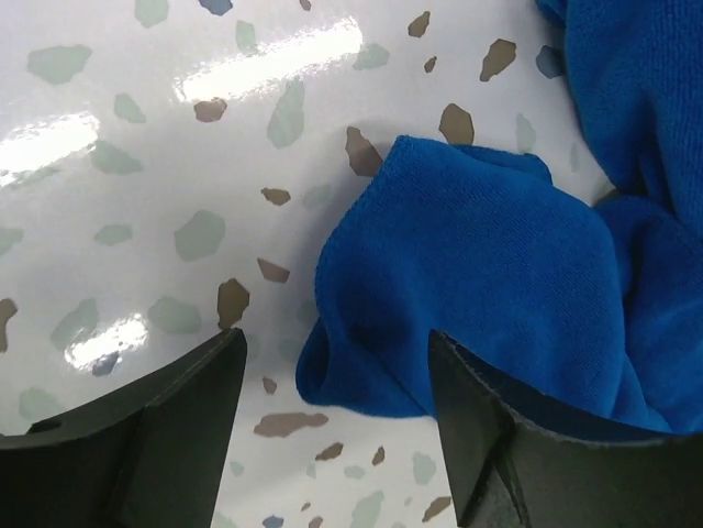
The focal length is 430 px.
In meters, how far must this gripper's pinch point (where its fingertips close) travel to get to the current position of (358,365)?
0.018

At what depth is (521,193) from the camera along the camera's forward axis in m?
0.155

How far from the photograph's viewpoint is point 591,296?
0.173 metres

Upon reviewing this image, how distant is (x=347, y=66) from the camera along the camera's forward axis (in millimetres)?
149

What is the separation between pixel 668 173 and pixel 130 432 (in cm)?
19.1

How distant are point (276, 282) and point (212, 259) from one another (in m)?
0.025

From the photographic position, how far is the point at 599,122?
0.175 metres

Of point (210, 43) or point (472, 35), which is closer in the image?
point (210, 43)

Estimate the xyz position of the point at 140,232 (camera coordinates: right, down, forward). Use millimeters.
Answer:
(-73, -12, 143)

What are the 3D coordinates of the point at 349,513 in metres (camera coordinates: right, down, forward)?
(-0.004, 0.119, 0.206)

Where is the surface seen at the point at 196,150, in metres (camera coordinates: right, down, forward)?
(-0.054, -0.039, 0.141)

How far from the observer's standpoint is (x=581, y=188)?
0.645 feet

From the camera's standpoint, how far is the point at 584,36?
158 millimetres

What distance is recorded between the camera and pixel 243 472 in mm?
181

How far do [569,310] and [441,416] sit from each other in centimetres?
8.1

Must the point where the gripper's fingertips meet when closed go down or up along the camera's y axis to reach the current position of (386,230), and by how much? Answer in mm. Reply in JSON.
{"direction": "up", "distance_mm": 37}

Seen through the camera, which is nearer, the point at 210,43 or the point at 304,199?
the point at 210,43

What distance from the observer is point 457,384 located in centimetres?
11.0

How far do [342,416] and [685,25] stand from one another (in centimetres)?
18.8

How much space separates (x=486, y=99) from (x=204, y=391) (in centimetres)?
14.6

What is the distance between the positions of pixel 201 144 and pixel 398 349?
0.101 metres

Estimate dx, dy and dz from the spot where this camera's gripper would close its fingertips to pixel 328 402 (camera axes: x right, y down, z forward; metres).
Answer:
(-0.003, 0.027, 0.014)

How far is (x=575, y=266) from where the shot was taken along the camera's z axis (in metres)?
0.170

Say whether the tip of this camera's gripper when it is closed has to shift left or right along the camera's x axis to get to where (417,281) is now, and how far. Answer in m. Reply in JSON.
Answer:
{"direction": "right", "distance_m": 0.030}
